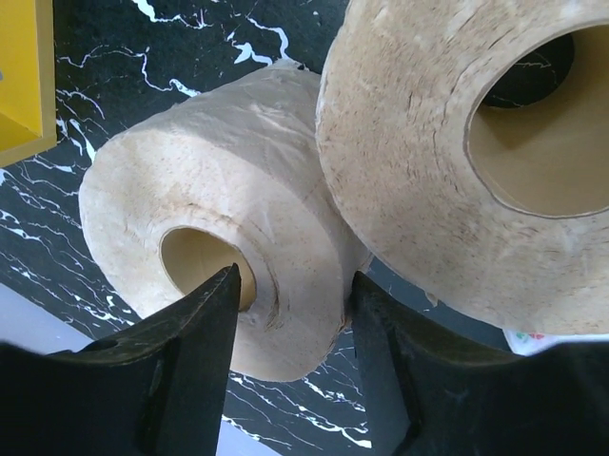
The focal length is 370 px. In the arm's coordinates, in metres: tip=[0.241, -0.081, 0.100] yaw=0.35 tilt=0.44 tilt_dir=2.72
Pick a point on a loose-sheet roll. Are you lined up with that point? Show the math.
Loose-sheet roll: pixel (212, 185)
Spot straight below the gripper: (293, 277)
Gap right in the image ≈ -0.020 m
Gap up in the image ≈ 0.045 m
Image right, in the arm's axes = (cos(yaw), sin(yaw)) = (cos(0.35), sin(0.35)) = (0.939, 0.343)
Image up, in the arm's axes = (-sin(yaw), cos(yaw)) = (-0.343, 0.939)
Move = gap right × image right + gap up × image up = -0.020 × (0.939, 0.343) + 0.045 × (-0.343, 0.939) = (-0.034, 0.035) m
Target = tip + move = (0.241, -0.081) + (-0.034, 0.035) = (0.207, -0.046) m
Distance to move = √((-0.034)² + 0.035²) = 0.049 m
Lined up (within 0.02 m)? 0.049 ≥ 0.02, so no
